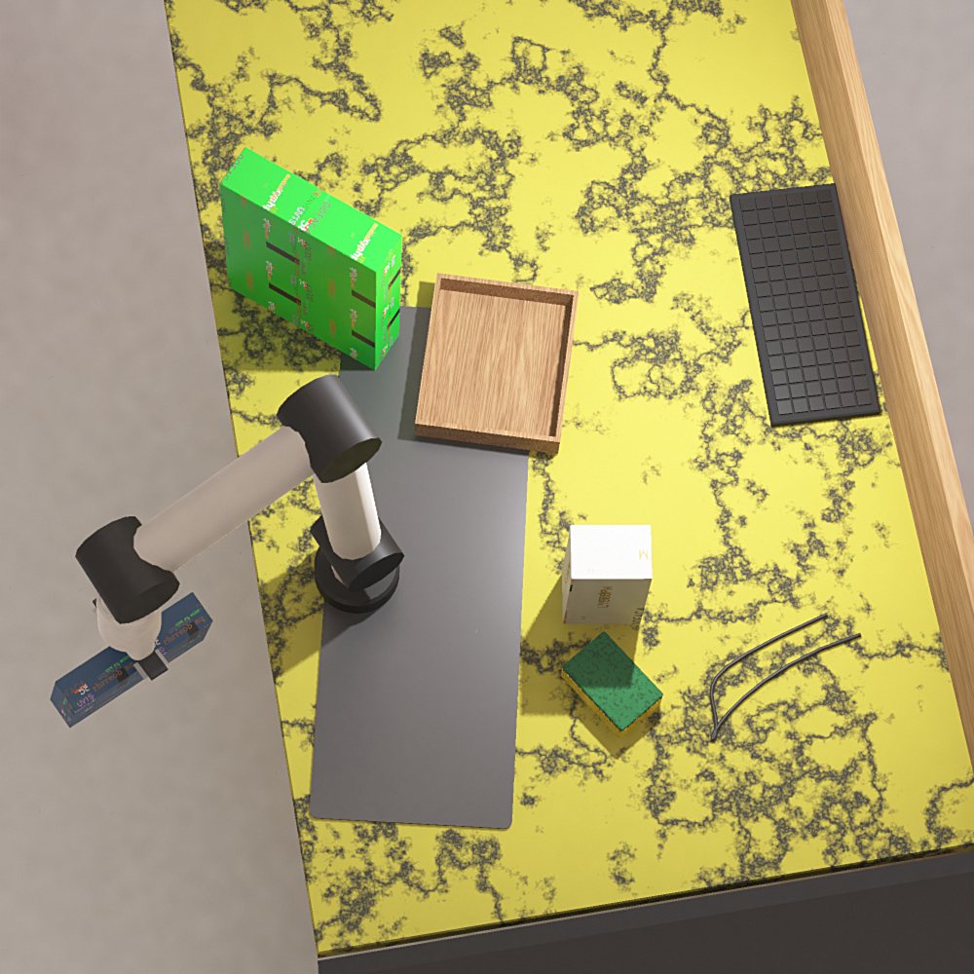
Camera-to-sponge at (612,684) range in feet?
11.9
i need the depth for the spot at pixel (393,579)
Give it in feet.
12.0
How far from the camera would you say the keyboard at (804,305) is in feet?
12.5
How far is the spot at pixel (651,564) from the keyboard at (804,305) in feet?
1.5
